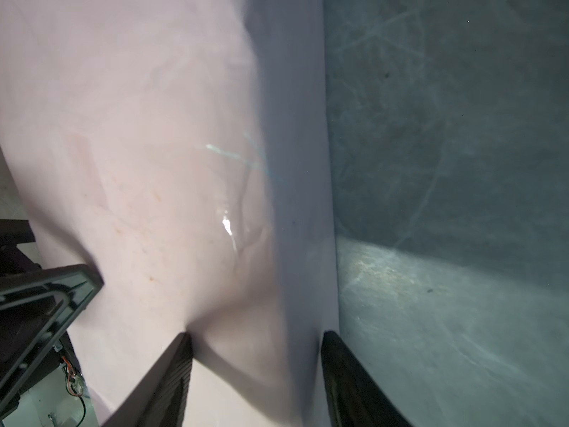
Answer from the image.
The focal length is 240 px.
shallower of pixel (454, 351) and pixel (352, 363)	Pixel (352, 363)
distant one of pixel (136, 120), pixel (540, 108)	Pixel (540, 108)
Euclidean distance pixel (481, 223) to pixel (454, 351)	64 millimetres
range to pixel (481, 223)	112 millimetres
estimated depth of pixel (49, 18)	63 millimetres
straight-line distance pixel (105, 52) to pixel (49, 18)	30 millimetres
